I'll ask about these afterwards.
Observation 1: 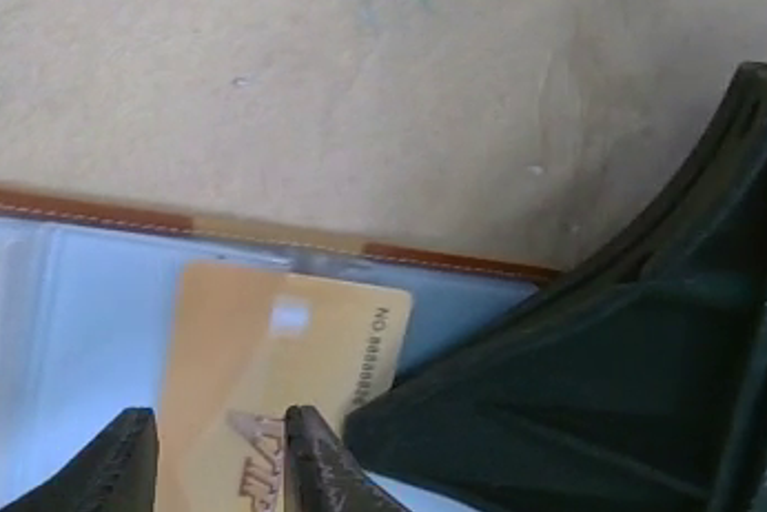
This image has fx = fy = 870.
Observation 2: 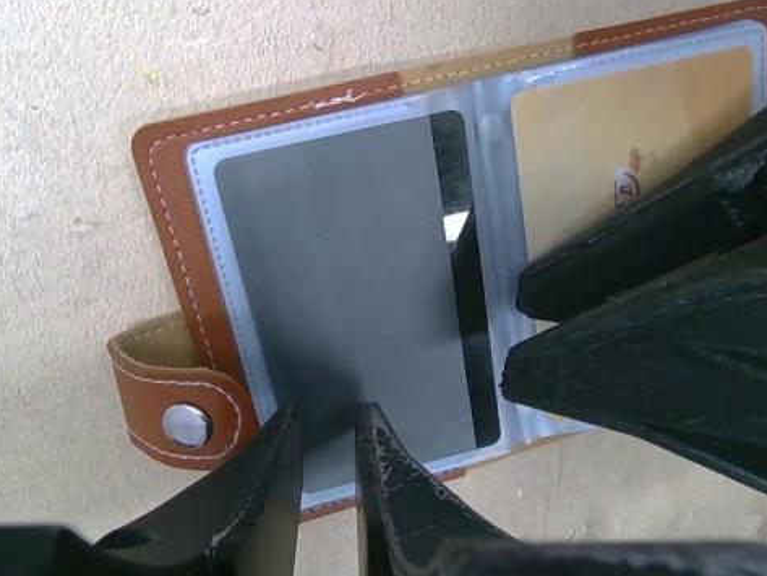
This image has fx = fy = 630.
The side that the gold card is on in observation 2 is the right.
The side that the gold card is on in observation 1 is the left.
